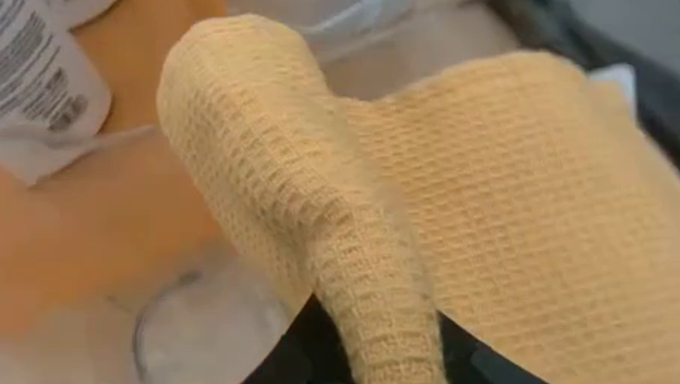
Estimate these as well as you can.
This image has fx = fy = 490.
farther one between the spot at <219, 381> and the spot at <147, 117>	The spot at <147, 117>.
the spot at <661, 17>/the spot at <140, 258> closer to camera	The spot at <140, 258>.
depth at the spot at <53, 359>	0.21 metres.
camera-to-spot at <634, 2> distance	0.28 metres.
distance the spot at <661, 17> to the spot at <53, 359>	0.35 metres.
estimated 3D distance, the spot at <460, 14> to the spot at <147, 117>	0.19 metres.
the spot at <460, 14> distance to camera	0.29 metres.
